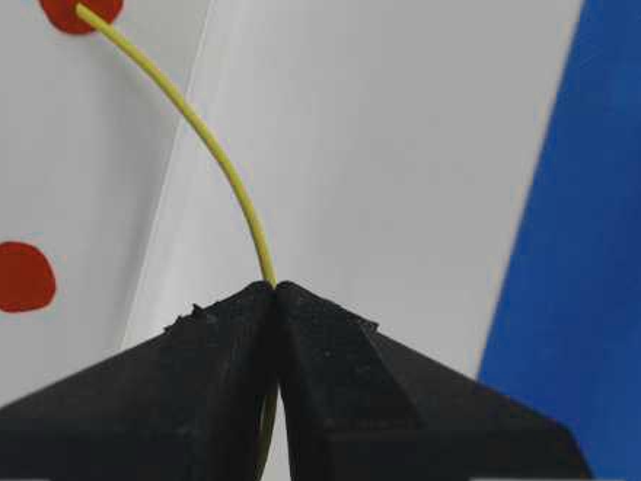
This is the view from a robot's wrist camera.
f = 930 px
- Determine the distance from the spot at pixel [47, 280] to the spot at pixel [369, 392]. In cm, please. Answer in JSON.
- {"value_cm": 12.3}
- Say which is more distant from the camera: the spot at pixel [603, 407] or the spot at pixel [162, 34]. Answer in JSON.
- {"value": "spot at pixel [603, 407]"}
- How far from the spot at pixel [162, 34] is the spot at pixel [150, 264] in cm? Answer in JSON.
- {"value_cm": 5.7}
- Say which is more distant from the camera: the spot at pixel [369, 392] or the spot at pixel [328, 163]. Answer in JSON.
- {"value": "spot at pixel [328, 163]"}
- I'd like the distance from the camera to the spot at pixel [150, 264]. In cm, please. Answer in JSON.
- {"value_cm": 22.4}
